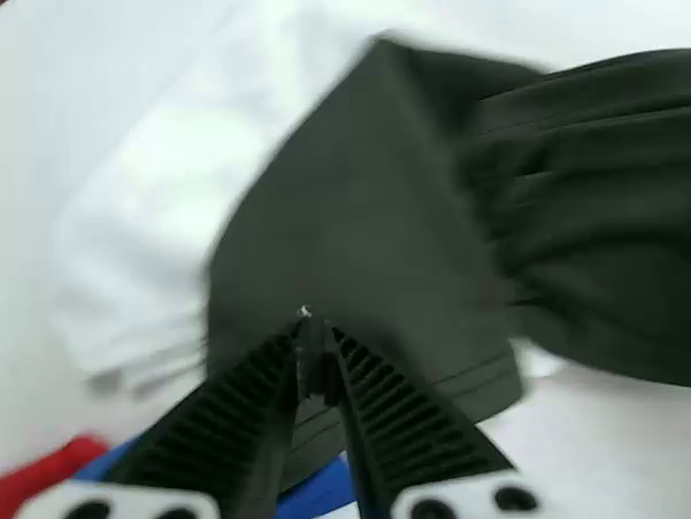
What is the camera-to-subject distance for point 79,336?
0.247 metres

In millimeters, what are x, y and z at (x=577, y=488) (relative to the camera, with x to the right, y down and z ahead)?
(94, 92, 215)

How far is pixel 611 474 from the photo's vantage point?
0.695 ft

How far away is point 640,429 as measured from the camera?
0.209 meters

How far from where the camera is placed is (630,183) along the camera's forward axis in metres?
0.196

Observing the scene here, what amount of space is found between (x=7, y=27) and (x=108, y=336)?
15.0 cm

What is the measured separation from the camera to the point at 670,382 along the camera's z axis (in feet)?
0.667

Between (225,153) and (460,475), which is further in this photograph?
(225,153)

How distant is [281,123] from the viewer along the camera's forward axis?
0.235m

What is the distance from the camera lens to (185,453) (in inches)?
3.43

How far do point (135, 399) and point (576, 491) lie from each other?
7.71 inches

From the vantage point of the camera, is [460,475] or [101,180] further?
[101,180]

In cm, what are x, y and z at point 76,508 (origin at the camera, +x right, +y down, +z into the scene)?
(-3.8, 3.5, 7.3)

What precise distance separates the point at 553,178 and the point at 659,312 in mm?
63

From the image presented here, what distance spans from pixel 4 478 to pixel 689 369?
1.010 ft

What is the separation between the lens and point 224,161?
0.781 feet

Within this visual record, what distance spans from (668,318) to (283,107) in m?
0.177

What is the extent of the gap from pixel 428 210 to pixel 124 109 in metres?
0.143

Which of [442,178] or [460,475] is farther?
[442,178]

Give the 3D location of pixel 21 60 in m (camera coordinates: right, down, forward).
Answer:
(-0.149, -0.092, 0.238)

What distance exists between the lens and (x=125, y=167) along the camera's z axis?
0.781 ft
